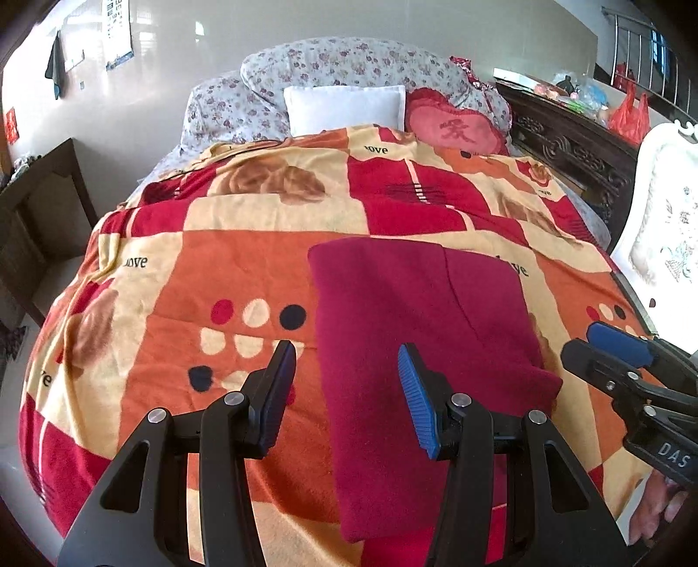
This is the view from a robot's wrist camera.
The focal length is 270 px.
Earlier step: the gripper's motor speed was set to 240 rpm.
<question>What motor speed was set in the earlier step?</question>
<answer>240 rpm</answer>
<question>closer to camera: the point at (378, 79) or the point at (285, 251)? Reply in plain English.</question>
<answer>The point at (285, 251) is nearer the lens.</answer>
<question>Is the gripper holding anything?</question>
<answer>No, the jaws are open and don't appear to be holding anything.</answer>
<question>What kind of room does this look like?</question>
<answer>A bedroom</answer>
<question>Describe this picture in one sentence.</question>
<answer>Black gripper jaws with some blue parts are held over a bed with a red, orange and cream patterned cover, where a dark red piece of cloth is laid out in front of pillows and bedding.</answer>
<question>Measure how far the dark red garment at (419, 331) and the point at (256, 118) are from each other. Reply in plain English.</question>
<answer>I'd say 35.6 inches.</answer>
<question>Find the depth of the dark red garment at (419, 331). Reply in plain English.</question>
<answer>Somewhere near 7.0 inches.</answer>
